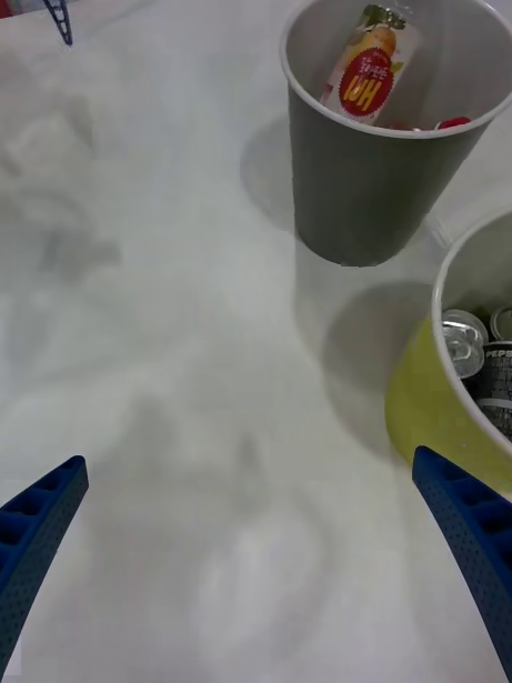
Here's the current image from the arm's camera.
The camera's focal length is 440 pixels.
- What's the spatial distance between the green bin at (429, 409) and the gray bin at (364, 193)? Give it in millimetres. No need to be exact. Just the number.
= 212
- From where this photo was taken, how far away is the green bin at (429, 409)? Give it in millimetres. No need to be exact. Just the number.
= 335
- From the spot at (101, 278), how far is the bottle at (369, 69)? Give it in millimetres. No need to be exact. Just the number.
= 364
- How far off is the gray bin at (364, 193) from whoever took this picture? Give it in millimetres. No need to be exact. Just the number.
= 417
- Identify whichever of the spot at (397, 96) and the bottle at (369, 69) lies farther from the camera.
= spot at (397, 96)
